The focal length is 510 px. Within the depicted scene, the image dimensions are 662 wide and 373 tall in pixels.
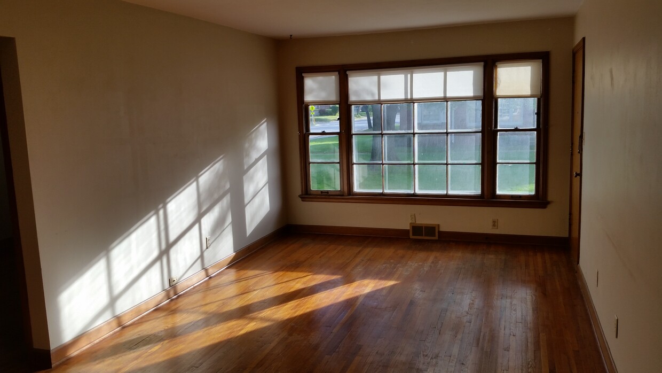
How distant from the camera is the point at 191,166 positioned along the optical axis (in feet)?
15.9

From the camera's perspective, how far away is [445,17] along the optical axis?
17.5ft

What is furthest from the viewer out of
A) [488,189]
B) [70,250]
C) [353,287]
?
[488,189]

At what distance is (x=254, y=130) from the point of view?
6047 mm

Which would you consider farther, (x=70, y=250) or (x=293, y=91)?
(x=293, y=91)

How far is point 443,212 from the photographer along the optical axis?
20.4 ft

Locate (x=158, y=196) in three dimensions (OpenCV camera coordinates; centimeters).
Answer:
(-150, 9, 440)

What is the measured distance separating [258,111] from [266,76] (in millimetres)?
497

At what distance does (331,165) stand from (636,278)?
4.65 metres

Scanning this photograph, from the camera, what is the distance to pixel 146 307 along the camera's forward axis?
14.0 feet

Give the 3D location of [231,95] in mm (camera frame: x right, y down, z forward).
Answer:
(-1084, -991, 5504)

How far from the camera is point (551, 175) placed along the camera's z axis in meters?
5.69

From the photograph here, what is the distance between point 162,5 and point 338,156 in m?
3.03

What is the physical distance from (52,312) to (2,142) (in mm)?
1167

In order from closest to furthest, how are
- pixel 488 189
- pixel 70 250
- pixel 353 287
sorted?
pixel 70 250 < pixel 353 287 < pixel 488 189

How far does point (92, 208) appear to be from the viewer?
370 centimetres

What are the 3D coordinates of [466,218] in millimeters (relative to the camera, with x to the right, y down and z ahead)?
(1642, 392, 6133)

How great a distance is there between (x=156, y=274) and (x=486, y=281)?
2.99 m

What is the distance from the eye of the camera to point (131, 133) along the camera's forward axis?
4.07m

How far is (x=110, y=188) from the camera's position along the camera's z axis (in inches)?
152

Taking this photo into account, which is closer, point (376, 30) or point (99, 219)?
point (99, 219)

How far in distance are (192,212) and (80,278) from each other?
1411 millimetres
